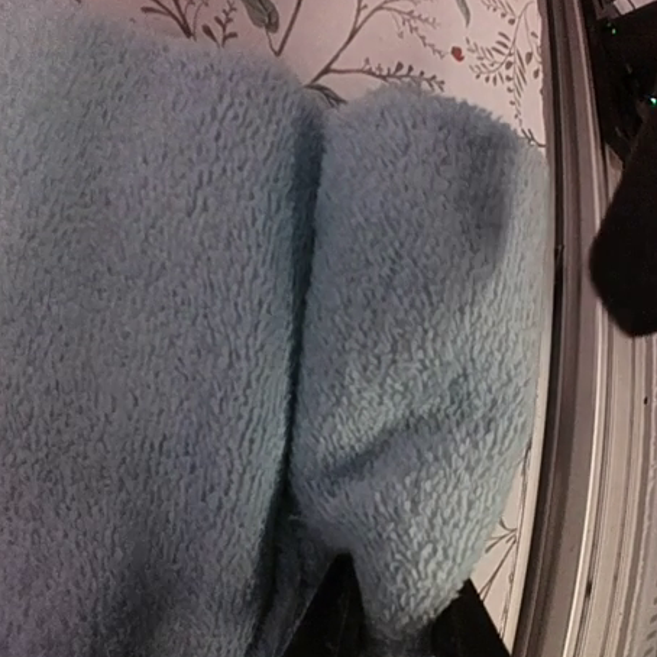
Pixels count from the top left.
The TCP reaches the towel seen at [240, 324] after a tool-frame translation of 28 millimeters to the left, 50 millimeters up and 16 millimeters forward.
